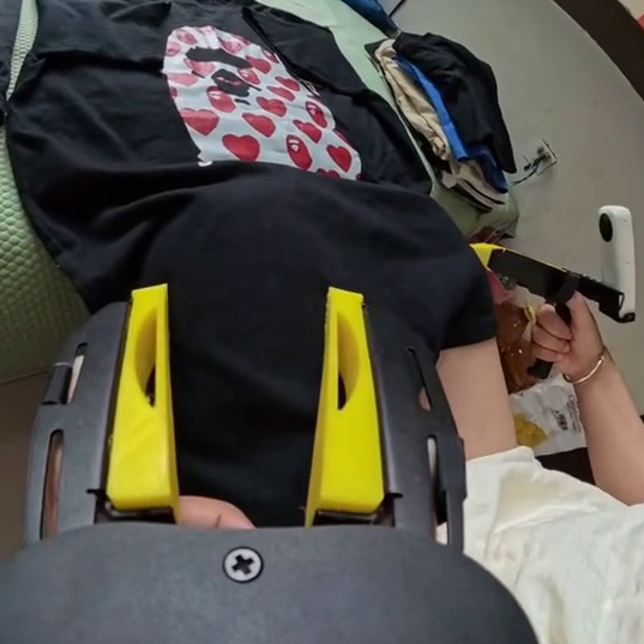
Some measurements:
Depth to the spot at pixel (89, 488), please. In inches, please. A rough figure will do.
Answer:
about 2 inches
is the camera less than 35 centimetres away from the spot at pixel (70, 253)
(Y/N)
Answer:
Y
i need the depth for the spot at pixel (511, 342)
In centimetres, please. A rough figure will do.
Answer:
about 136 centimetres
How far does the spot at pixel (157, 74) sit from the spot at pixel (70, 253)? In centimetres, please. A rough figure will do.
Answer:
about 26 centimetres
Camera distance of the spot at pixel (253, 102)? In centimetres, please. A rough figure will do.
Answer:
about 36 centimetres
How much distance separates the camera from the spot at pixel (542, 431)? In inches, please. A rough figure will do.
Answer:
about 52 inches
